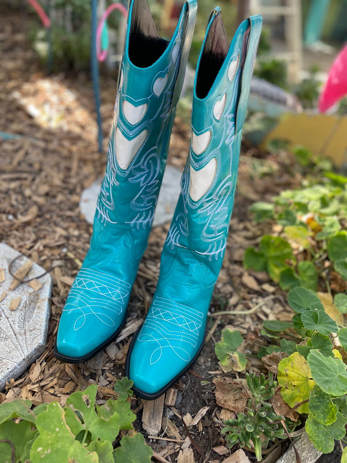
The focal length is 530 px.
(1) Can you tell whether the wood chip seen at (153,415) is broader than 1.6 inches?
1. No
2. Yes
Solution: 1
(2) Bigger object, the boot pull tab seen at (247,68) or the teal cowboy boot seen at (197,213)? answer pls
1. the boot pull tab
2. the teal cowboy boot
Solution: 2
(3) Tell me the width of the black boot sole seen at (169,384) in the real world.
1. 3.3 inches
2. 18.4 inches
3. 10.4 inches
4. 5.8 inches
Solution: 1
